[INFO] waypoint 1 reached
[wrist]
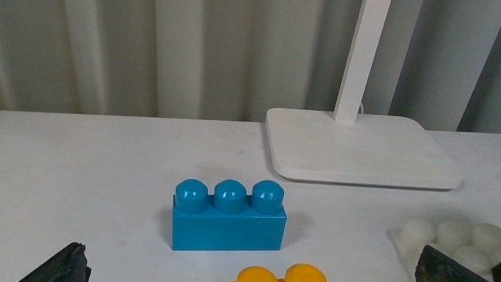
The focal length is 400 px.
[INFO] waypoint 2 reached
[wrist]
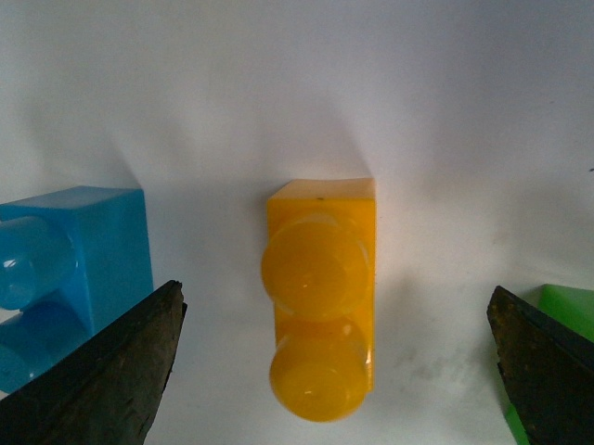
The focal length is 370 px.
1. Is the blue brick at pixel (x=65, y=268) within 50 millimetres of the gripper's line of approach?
nope
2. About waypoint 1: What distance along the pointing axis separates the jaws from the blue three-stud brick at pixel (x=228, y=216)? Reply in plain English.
196 millimetres forward.
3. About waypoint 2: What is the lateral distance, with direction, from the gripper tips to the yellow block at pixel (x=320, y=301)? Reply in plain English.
Just about 4 millimetres left.
